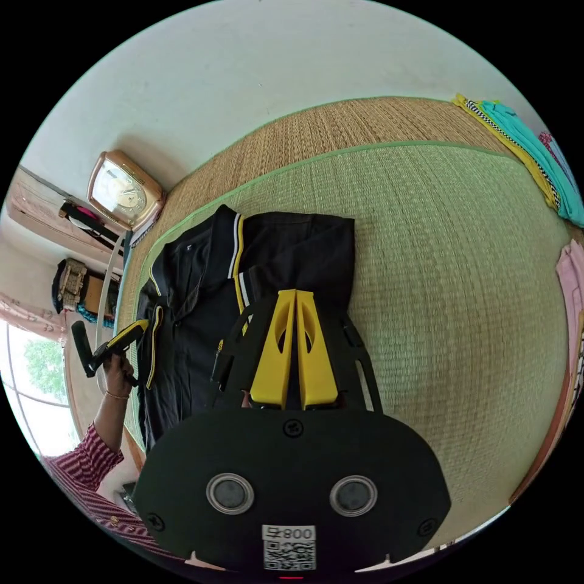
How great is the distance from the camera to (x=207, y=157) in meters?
0.563

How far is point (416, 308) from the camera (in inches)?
7.45

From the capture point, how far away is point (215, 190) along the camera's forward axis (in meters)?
0.446

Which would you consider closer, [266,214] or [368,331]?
[368,331]

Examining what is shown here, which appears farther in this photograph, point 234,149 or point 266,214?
point 234,149

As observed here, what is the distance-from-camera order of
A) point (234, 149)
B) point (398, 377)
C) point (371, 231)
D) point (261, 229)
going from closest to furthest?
1. point (398, 377)
2. point (371, 231)
3. point (261, 229)
4. point (234, 149)

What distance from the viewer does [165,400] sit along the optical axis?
338 mm

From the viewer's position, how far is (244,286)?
0.828 ft

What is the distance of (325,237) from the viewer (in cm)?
23.7

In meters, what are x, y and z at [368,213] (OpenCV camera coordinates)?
(0.119, -0.136, 0.240)

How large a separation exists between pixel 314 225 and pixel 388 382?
0.253 metres

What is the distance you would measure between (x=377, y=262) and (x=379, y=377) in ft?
0.505

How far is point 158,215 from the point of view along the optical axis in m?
0.659

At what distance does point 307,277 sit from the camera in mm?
238

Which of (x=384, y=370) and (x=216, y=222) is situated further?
(x=216, y=222)

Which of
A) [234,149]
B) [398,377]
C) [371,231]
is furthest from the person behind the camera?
[234,149]

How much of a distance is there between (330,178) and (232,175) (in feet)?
1.099

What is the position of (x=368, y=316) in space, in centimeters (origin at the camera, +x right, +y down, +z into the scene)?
(9.7, 2.4, 21.4)

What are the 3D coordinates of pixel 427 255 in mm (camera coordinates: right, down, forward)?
(187, -60, 193)

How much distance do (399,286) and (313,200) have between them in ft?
0.699

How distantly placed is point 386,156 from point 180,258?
542 millimetres

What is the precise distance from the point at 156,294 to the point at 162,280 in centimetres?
9.4

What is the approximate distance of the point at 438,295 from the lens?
0.178 m
